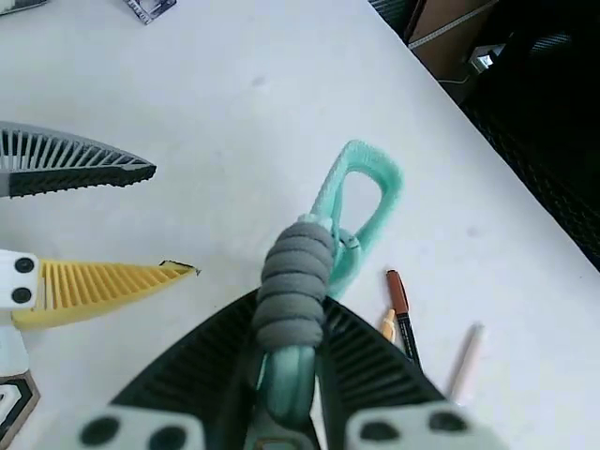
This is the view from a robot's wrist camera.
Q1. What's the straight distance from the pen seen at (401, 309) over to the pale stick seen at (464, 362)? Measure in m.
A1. about 0.075 m

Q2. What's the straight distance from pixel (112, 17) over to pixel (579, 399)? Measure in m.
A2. about 0.598 m

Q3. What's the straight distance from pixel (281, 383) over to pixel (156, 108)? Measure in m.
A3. about 0.371 m

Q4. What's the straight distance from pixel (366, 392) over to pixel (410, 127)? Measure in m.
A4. about 0.429 m

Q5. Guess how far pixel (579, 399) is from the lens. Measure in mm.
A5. about 401 mm

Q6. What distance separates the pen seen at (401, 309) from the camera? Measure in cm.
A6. about 38.3 cm

